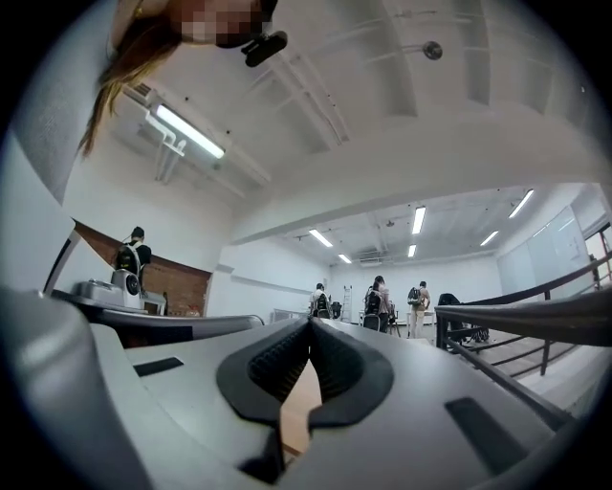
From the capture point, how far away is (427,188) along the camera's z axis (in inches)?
50.94

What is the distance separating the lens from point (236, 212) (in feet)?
11.393

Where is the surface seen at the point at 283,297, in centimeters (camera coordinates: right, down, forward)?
(-91.2, 176.0, 483.2)

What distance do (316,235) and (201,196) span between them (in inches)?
127.68

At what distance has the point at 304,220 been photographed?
2.210 m

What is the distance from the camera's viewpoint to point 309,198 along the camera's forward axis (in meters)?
2.213

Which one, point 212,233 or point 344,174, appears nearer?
point 344,174

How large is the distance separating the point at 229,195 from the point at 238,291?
2.501 m

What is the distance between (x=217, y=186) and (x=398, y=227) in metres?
5.584

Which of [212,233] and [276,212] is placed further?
[212,233]

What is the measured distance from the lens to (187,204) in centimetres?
265.5

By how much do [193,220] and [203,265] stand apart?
3.446 feet

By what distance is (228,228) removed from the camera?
345.2 centimetres

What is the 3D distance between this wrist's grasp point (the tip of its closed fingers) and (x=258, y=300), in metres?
4.441

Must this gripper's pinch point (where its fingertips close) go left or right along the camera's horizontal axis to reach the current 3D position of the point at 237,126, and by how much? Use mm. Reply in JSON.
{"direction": "left", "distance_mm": 1268}

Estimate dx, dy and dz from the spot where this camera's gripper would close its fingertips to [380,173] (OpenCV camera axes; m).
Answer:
(0.926, -1.007, 1.559)

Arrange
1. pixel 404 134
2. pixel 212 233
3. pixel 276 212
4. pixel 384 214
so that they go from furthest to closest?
pixel 384 214, pixel 212 233, pixel 276 212, pixel 404 134

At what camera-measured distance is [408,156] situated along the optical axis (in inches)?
58.80

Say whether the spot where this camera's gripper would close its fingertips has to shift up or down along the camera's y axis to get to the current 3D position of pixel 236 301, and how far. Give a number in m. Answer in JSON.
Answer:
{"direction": "down", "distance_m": 1.391}

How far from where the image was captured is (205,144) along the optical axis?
1653mm

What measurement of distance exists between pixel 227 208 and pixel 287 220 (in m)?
2.263

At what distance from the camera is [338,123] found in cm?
192.8

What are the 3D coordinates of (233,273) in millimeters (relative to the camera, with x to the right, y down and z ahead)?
(-1964, 689, 3458)

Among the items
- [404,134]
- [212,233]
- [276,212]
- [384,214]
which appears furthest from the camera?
[384,214]

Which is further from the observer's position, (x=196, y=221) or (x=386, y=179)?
(x=196, y=221)

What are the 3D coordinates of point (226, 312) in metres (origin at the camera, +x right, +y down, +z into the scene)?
(-2.064, 1.627, 3.103)

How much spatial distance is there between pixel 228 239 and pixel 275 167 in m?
2.100
